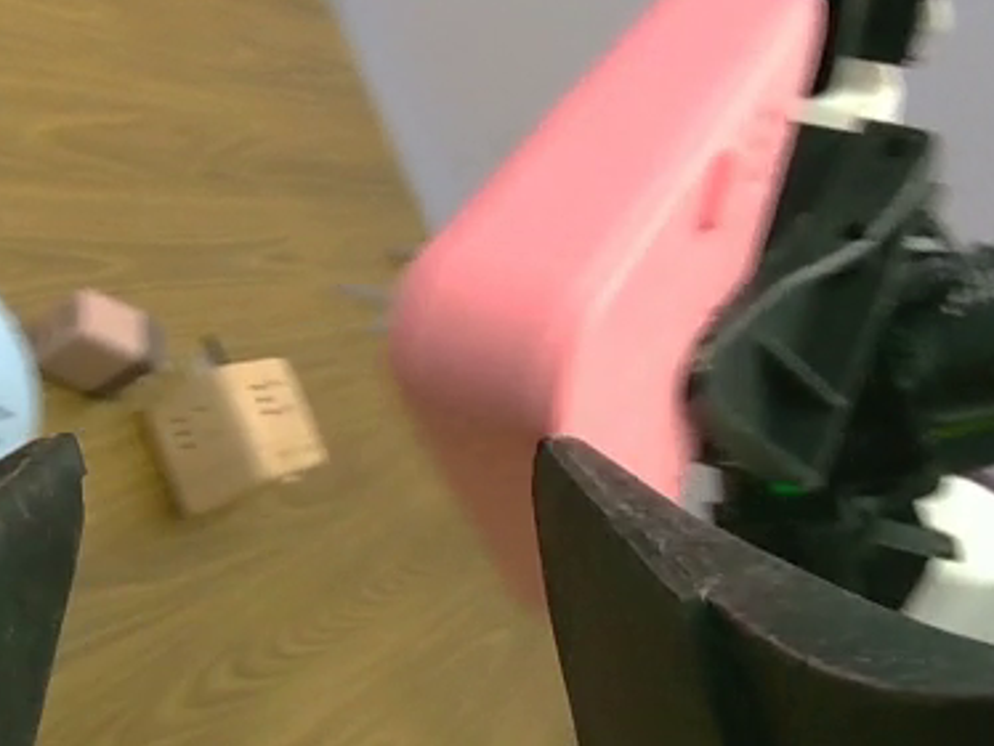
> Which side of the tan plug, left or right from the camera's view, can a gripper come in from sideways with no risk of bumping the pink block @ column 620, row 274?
left
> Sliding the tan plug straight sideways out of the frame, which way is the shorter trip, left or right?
left
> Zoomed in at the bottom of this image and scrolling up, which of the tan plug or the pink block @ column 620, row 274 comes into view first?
the tan plug
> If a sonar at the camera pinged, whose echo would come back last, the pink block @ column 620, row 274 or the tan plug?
the tan plug
